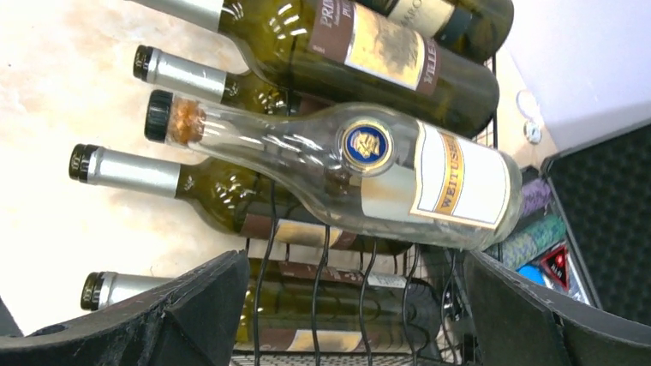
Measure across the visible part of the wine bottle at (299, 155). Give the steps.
Real size ~ 25.2 cm
Edge pixels: (145, 124), (521, 200)
Apparent size = sqrt((521 - 145)**2 + (200 - 124)**2) = 384 px
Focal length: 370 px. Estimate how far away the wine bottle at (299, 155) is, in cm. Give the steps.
Depth = focal length * real size / apparent size = 370 * 25.2 / 384 = 24.3 cm
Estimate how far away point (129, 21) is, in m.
0.35
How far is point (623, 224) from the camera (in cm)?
50.6
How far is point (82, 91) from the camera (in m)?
0.32
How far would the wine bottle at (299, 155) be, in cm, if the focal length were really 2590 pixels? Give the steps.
Depth = focal length * real size / apparent size = 2590 * 25.2 / 384 = 170.0 cm
